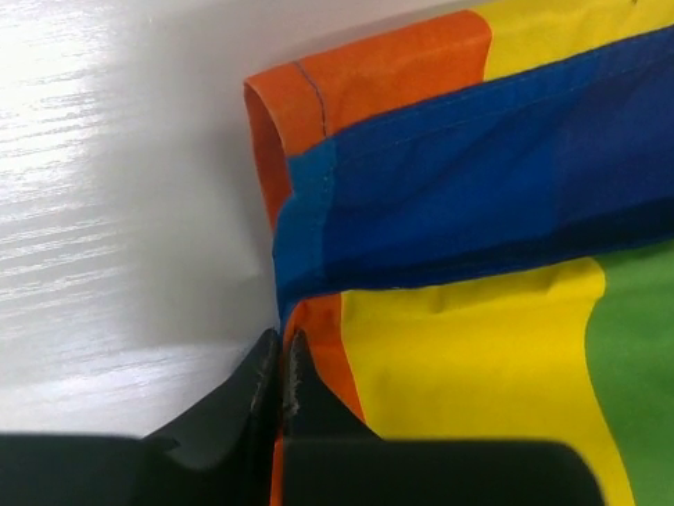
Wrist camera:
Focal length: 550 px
**Distance between the point at [100, 153] and the point at [29, 51] please
Answer in centimetres. Format: JSON**
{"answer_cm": 2.5}

**How far from the camera would you say the point at [29, 51] is in centimetres? Format: JSON**
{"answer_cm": 11.4}

**Is the point at [499, 261] nearer the camera than the point at [354, 155], or is it the reverse? Format: JSON**
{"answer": "point at [354, 155]"}

**What's the depth to the point at [100, 153] in centimetres? Format: JSON**
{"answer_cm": 12.5}

**distance camera the point at [658, 361]
Answer in centimetres. Format: JSON**
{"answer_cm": 18.4}

**Not the pixel distance, the real one: how far is the point at [658, 361] from the point at [354, 155] in centimetres? Format: JSON**
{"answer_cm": 12.7}

